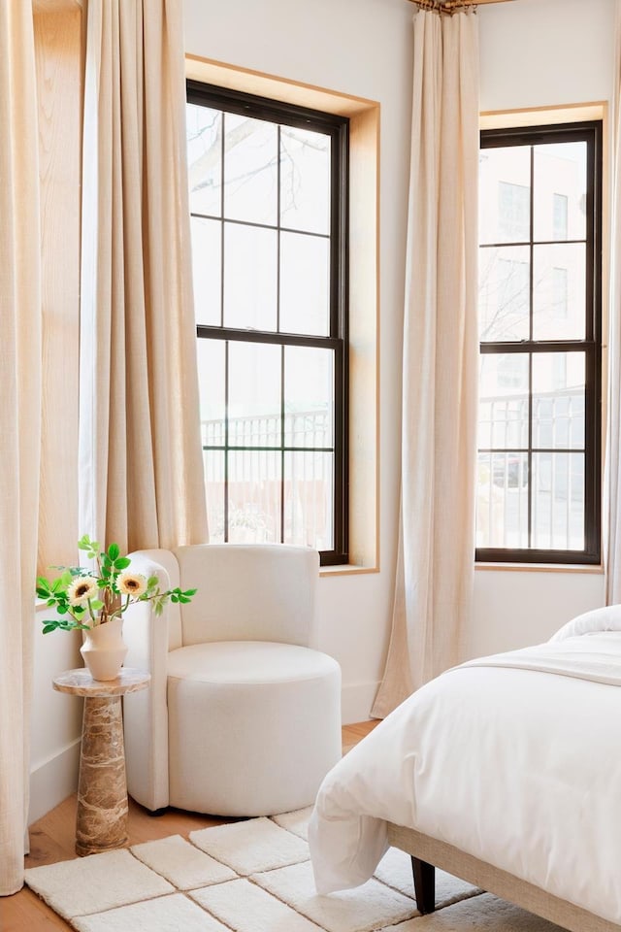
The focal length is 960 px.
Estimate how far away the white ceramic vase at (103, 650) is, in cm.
287.7
